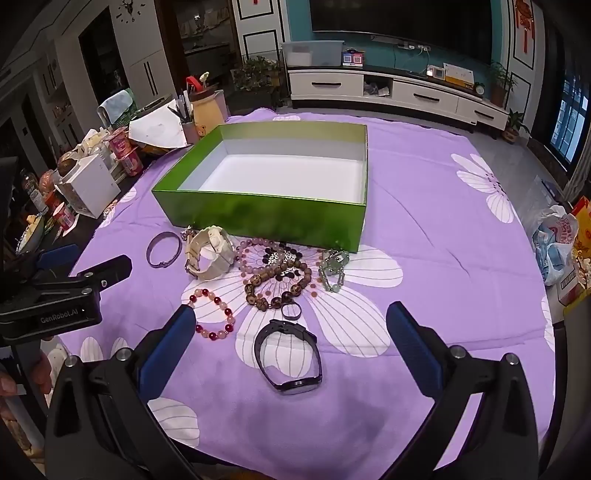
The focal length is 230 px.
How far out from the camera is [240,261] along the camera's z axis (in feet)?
0.858

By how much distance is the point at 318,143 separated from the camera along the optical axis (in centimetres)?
37.3

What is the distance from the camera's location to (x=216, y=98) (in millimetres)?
516

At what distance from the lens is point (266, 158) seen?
409 mm

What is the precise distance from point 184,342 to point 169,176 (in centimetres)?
28.4

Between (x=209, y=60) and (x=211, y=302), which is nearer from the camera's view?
(x=211, y=302)

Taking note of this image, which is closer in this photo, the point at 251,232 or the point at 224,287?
the point at 224,287

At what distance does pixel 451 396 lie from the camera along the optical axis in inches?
1.70

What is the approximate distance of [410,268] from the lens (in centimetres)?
23.7

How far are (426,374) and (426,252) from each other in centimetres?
22.0

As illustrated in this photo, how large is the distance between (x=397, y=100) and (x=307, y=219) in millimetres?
1859

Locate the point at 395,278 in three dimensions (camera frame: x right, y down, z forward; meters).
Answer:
(0.114, 0.043, 0.232)

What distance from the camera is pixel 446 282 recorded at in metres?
0.218

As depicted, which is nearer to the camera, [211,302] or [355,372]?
[355,372]

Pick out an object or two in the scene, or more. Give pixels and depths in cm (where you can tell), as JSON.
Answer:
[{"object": "black watch", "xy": [290, 360], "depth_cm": 19.1}, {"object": "red-and-pink bead bracelet", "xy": [214, 318]}, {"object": "small ring", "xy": [291, 311]}, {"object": "open green box", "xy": [259, 218], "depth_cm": 25.5}, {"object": "cream watch", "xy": [211, 257]}, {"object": "silver bangle", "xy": [163, 249]}]

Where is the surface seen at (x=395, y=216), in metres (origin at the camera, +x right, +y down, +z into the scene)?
(0.142, -0.033, 0.290)

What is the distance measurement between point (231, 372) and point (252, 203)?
0.174 m

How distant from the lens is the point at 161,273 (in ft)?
0.877
